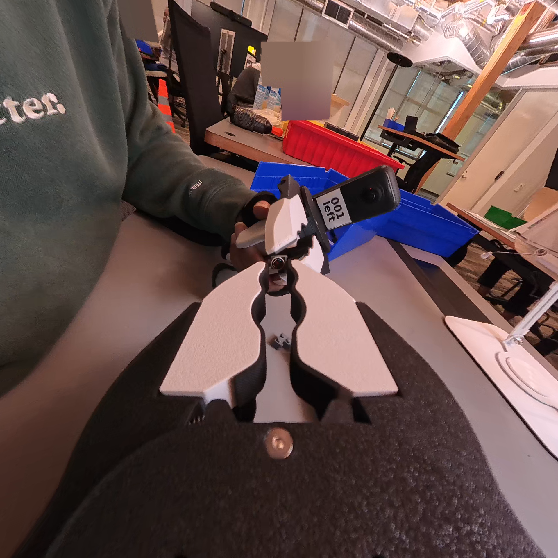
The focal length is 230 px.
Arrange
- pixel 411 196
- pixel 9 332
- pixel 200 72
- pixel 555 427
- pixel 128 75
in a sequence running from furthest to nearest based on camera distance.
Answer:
pixel 200 72
pixel 411 196
pixel 555 427
pixel 128 75
pixel 9 332

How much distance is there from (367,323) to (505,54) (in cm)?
522.1

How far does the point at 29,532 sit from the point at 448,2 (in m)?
6.76

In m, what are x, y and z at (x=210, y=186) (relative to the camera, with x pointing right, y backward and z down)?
(-0.092, -0.315, -0.124)

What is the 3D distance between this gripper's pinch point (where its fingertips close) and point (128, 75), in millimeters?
295

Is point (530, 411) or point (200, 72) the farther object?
point (200, 72)

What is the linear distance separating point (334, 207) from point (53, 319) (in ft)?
0.90

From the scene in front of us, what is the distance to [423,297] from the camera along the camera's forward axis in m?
0.46

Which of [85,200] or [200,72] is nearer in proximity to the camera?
[85,200]

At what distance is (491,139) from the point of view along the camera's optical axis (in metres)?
4.39

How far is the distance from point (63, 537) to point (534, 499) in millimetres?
368

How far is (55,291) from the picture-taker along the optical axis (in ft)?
0.60

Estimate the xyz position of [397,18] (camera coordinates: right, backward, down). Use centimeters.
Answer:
(220.9, -437.7, -487.7)

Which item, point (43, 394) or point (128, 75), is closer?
point (43, 394)

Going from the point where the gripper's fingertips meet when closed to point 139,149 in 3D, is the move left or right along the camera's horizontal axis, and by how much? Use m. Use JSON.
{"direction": "left", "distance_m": 0.182}

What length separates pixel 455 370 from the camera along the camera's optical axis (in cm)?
32.4

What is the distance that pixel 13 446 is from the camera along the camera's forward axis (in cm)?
13.7

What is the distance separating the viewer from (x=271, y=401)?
20.7cm

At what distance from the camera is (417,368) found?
2.74 inches

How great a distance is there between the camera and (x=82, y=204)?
0.719 feet

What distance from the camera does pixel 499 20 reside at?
310.9 centimetres

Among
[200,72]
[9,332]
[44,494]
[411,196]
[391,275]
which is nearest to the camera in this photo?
[44,494]

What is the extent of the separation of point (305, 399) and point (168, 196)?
1.099ft

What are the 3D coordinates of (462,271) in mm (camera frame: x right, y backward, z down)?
(2373, -3027, -92)

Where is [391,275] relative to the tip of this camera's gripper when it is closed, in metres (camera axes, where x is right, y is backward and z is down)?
(0.236, -0.346, 0.001)

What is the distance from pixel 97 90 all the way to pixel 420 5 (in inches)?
251.27

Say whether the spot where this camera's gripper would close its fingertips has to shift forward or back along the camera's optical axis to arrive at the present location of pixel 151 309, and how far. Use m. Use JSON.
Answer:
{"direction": "forward", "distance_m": 0.093}
